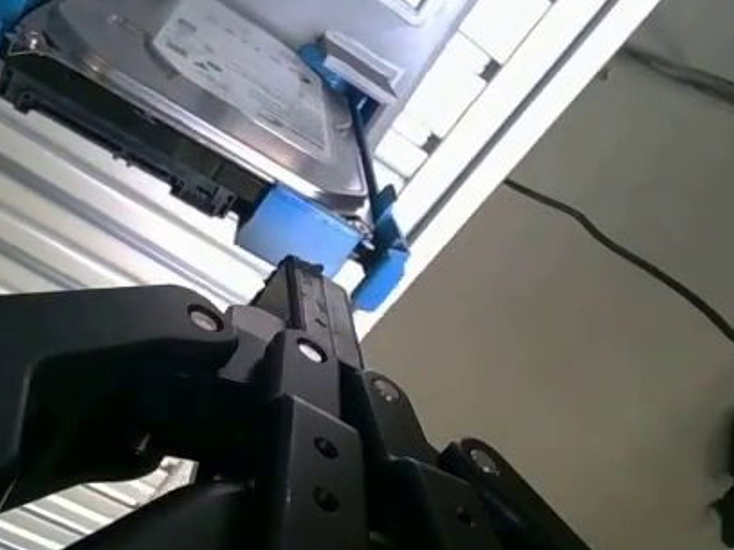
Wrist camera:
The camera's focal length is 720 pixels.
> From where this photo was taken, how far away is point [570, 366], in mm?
Estimated at 1442mm.
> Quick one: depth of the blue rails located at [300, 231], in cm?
Looks like 17.6cm.
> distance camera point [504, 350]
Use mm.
1404mm or so.
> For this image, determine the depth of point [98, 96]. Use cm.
16.0cm, roughly.
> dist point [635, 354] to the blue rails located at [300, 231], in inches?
That's roughly 54.6in.
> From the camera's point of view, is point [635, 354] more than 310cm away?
No
